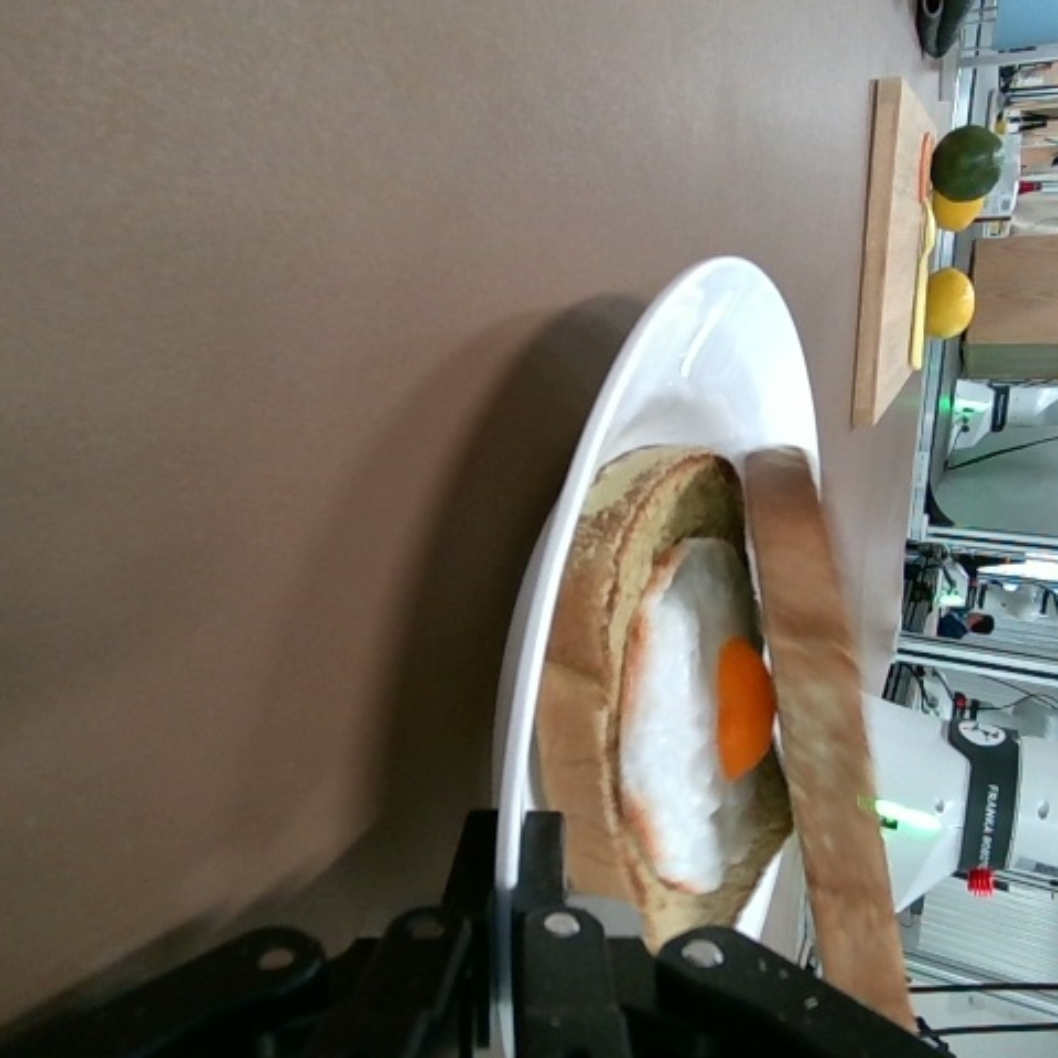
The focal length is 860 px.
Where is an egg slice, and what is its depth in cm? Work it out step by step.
Pixel: (699, 695)
Endpoints: (686, 889), (709, 541)
Apparent span = √((709 − 686)² + (889 − 541)²) = 349 px
Physical span ≈ 8.1 cm
Distance from the camera = focal length × physical span / apparent span = 860 × 8.1 / 349 = 20.0 cm
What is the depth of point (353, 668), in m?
0.14
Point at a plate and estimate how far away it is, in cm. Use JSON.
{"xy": [708, 373], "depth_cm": 22.2}
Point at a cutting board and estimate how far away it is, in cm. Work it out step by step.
Pixel: (900, 120)
Endpoints: (881, 415), (907, 85)
Apparent span = √((907 − 881)² + (415 − 85)²) = 331 px
Physical span ≈ 23.9 cm
Distance from the camera = focal length × physical span / apparent span = 860 × 23.9 / 331 = 62.1 cm
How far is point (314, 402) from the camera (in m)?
0.12
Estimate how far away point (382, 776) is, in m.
0.15
